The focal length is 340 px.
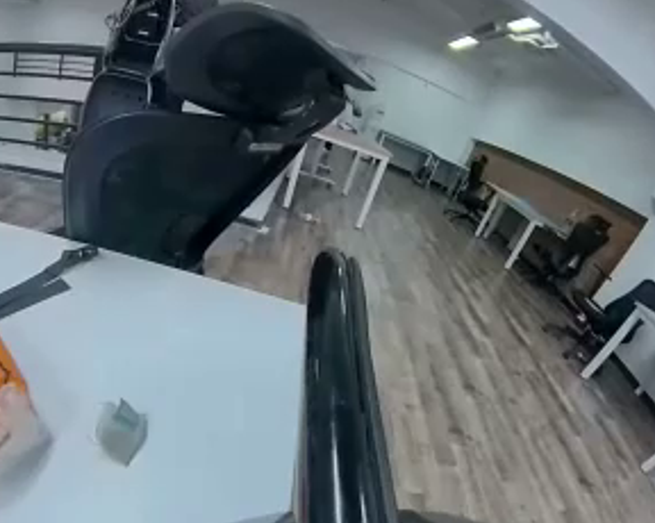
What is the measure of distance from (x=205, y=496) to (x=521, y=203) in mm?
5236

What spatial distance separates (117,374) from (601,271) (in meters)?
3.671

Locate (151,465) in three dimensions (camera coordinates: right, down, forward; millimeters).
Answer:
(-140, 150, 217)

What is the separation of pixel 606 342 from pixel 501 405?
167.7 centimetres

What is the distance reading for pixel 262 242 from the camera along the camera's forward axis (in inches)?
97.54

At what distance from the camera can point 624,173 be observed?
330.2cm

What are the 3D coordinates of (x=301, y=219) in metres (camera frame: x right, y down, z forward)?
(-0.235, -0.382, 3.146)

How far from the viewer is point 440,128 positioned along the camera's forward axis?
249.63 inches

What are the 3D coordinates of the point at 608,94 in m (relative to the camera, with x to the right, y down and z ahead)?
(3.642, -2.466, 3.739)

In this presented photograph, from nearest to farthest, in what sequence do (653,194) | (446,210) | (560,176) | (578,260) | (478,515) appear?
(478,515)
(653,194)
(578,260)
(560,176)
(446,210)

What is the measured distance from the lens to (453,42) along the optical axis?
5.538m

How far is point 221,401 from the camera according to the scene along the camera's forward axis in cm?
29.6

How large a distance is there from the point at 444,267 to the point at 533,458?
85.02 inches

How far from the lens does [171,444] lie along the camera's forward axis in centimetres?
23.9

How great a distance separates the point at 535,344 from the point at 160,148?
2927 mm

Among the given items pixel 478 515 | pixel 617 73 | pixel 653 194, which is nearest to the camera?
pixel 478 515

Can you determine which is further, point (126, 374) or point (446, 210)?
point (446, 210)

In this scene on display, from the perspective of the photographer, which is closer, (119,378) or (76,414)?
(76,414)

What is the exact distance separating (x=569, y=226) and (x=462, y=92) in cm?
341.9

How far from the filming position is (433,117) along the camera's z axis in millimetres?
6272

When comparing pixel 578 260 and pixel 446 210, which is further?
pixel 446 210

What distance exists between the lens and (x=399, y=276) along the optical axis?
8.947 feet

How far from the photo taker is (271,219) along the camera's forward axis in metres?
2.911
